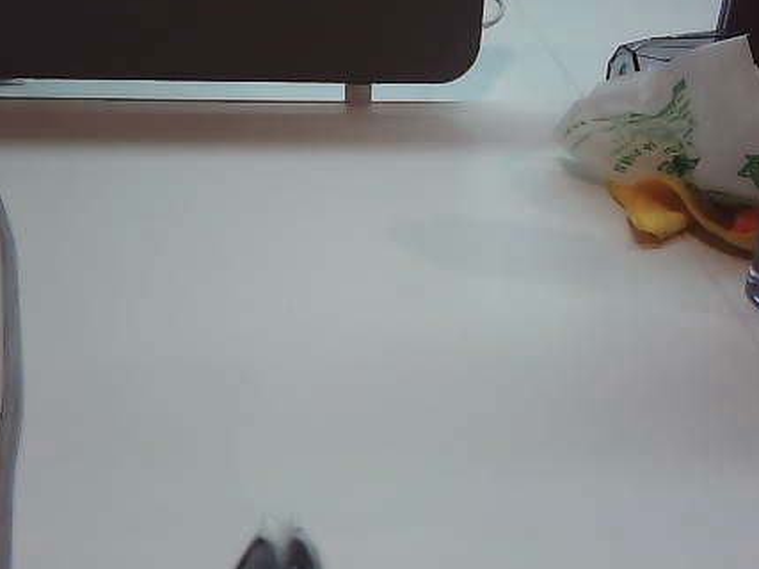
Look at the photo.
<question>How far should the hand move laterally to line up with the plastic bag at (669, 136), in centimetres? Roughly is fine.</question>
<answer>right by 19</answer>
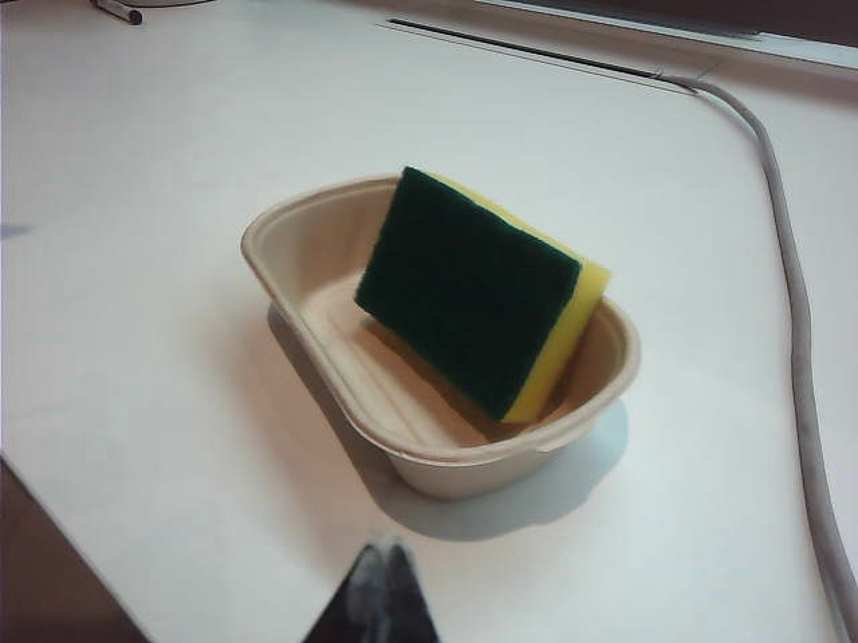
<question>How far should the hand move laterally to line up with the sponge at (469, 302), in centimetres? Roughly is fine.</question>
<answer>right by 2</answer>
